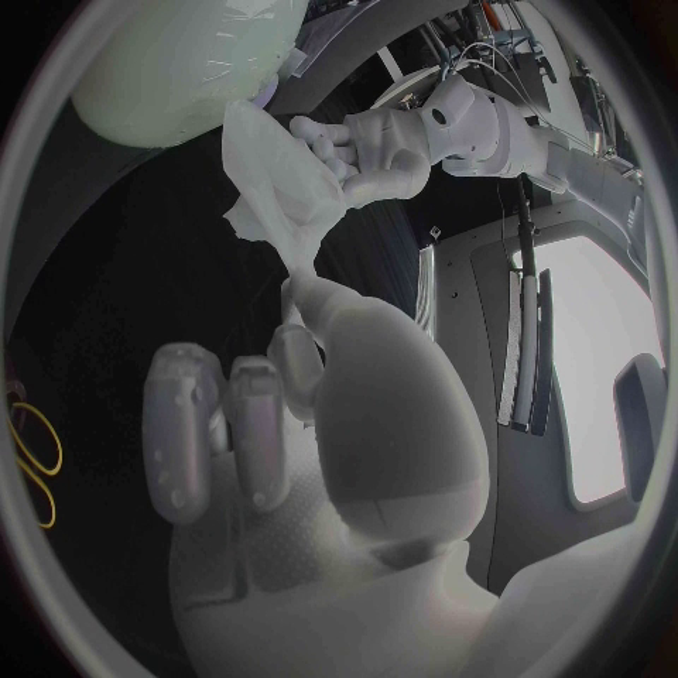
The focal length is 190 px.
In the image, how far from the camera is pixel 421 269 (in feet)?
9.37

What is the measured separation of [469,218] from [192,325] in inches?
149.42

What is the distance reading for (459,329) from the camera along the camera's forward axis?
6.215 ft

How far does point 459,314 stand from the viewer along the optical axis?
2.00m

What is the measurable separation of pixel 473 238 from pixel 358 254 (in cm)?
255.1

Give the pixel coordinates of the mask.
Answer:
(276,175)

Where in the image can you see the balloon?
[184,72]

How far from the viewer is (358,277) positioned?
1.30 m

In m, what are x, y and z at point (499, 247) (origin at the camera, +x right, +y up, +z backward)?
(2.373, 1.047, -2.003)

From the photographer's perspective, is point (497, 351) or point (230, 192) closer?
point (230, 192)

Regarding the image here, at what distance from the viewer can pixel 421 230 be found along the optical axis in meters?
3.08

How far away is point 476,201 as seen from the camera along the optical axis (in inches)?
90.57

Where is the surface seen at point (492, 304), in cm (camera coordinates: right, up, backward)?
(182.7, 32.0, -173.9)

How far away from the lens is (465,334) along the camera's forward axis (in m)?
1.81

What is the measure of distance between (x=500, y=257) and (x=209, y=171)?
10.176ft

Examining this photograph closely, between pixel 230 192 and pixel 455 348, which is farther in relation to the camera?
pixel 455 348

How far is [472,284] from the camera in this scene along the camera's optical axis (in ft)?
6.79

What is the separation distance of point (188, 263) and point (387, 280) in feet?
5.20

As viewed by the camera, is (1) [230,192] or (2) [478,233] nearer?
(1) [230,192]
